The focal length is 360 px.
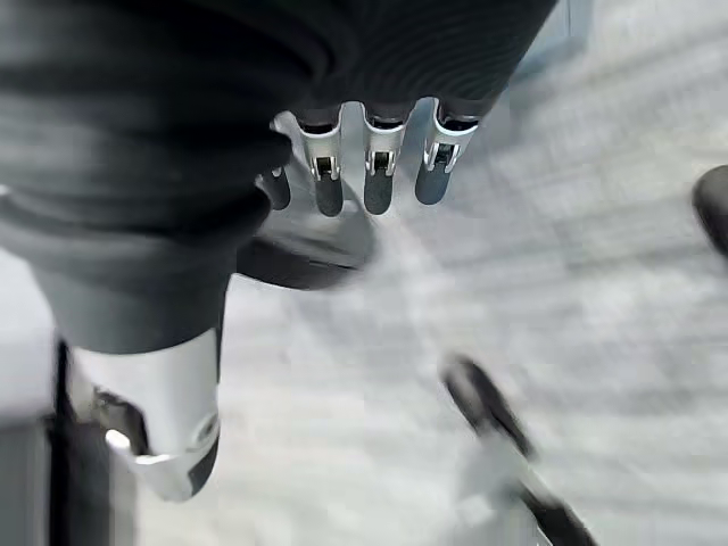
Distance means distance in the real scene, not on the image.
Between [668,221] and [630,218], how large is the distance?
0.135 feet

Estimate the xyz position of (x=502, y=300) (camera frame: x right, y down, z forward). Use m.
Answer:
(0.248, 0.017, 0.572)

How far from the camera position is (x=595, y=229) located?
1.693ft

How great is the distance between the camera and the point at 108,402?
0.217ft

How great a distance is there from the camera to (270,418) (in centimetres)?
80.7

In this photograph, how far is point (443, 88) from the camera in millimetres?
87

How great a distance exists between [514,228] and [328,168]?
0.50 meters

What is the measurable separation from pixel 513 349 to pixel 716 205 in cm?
30.1

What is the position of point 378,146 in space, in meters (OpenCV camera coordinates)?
(0.013, -0.059, 0.148)

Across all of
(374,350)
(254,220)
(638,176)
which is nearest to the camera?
(254,220)

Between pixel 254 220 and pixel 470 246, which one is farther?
pixel 470 246

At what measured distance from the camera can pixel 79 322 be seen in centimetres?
5.7

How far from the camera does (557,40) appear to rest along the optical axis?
480 millimetres

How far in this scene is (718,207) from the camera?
428 millimetres

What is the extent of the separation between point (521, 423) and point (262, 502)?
58.3 centimetres

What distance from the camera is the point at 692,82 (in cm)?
46.9

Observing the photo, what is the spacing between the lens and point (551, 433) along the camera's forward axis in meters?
0.53

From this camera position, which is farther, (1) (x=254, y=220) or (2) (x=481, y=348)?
(2) (x=481, y=348)

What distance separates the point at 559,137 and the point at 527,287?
23.3cm

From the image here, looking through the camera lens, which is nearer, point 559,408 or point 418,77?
point 418,77

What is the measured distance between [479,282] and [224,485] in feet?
2.47

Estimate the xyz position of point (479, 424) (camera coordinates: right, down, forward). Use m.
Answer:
(0.210, 0.212, 0.567)

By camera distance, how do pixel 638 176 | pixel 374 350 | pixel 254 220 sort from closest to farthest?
pixel 254 220 < pixel 638 176 < pixel 374 350
